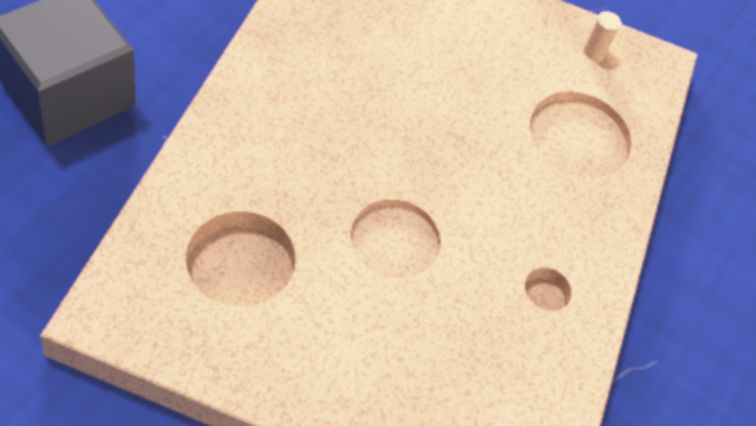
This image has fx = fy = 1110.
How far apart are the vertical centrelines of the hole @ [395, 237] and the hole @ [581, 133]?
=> 2.8 inches
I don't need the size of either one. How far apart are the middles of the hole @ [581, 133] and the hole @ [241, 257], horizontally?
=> 4.3 inches
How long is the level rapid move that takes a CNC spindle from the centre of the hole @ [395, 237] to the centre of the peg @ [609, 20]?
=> 3.9 inches
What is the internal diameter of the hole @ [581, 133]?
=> 1.3 inches
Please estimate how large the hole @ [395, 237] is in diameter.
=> 1.0 inches
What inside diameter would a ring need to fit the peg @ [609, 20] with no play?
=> 0.3 inches
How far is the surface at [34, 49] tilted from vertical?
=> 90 deg
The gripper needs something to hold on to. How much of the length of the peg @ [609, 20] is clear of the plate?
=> 0.6 inches
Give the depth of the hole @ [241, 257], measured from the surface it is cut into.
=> 0.3 inches
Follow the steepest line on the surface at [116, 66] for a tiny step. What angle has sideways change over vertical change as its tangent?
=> 1 deg
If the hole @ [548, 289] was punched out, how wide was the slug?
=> 0.5 inches
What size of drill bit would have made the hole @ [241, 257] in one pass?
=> 1.1 inches
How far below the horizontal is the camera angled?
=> 57 deg
